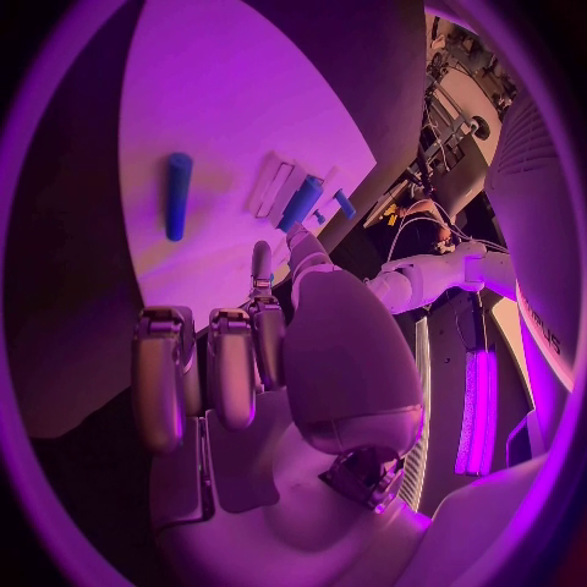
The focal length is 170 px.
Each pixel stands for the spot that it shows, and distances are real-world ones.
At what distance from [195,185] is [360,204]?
19.70 inches

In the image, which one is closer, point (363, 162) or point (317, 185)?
point (317, 185)

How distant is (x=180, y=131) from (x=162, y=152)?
0.045 ft

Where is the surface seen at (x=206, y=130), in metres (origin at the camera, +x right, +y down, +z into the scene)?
(-0.049, -0.076, 0.070)

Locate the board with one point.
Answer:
[234,99]

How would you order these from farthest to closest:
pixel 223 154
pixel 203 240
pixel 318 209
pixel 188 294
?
pixel 318 209 > pixel 188 294 > pixel 203 240 > pixel 223 154

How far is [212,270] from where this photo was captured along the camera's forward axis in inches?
7.75

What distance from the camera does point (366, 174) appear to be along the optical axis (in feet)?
0.948

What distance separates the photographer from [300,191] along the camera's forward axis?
15.5 centimetres

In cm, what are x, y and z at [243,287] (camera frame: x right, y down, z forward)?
(-9.3, -0.8, 32.8)

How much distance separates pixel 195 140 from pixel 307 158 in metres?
0.119

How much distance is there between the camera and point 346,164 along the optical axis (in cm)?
20.8

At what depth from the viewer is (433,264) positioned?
12.90 inches

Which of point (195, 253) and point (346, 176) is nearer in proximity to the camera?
point (195, 253)

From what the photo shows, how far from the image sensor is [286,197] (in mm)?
159

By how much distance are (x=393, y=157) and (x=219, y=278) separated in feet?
1.496

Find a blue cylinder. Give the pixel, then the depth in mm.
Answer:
[179,195], 77 mm

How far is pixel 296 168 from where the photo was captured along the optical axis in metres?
0.133

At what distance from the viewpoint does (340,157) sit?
0.185m
